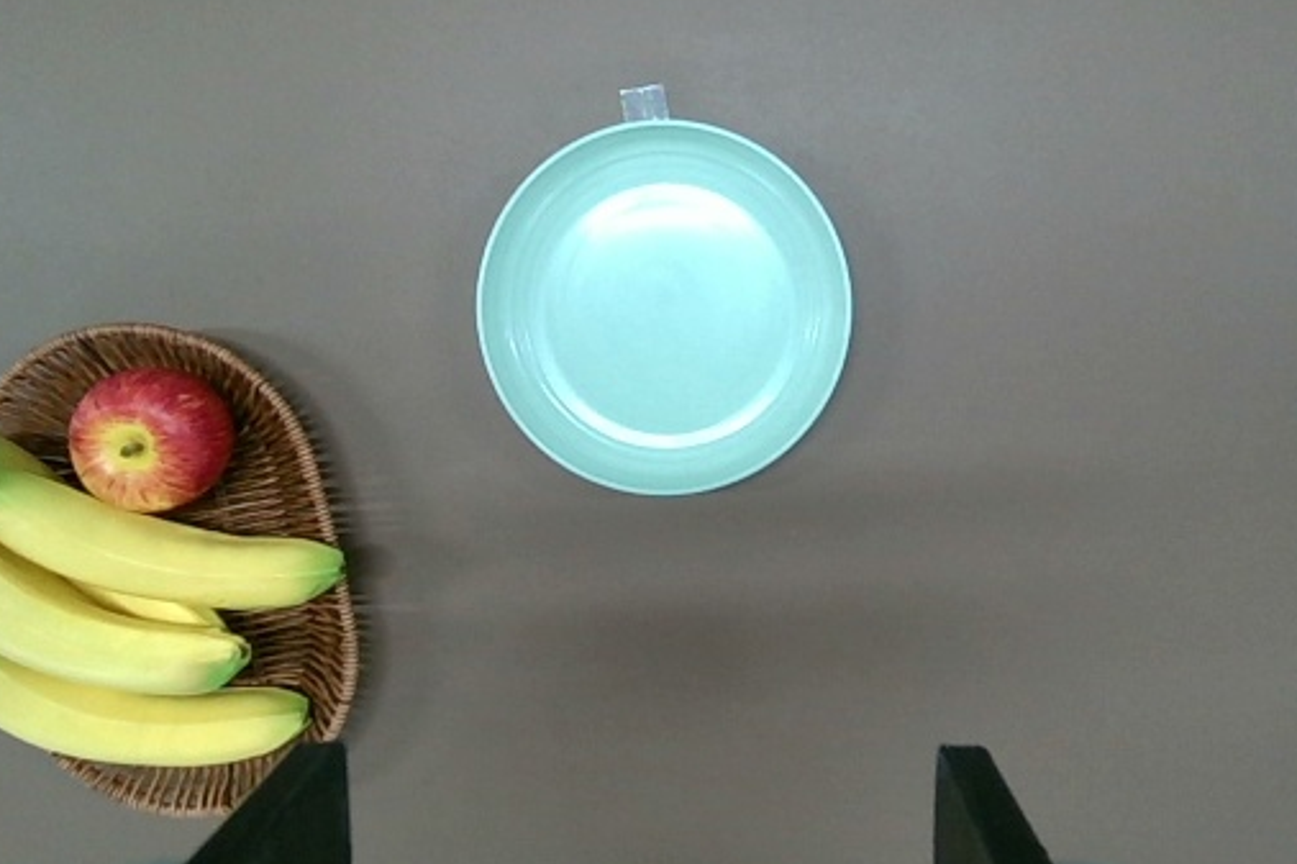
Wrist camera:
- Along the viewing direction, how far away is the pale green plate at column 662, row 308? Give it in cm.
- That's 54.3 centimetres.
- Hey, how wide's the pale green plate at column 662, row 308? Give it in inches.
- Probably around 7.8 inches.
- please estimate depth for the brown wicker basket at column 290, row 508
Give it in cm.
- Estimated at 55.0 centimetres.
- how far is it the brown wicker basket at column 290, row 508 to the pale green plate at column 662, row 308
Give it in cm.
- Roughly 23.5 centimetres in a straight line.
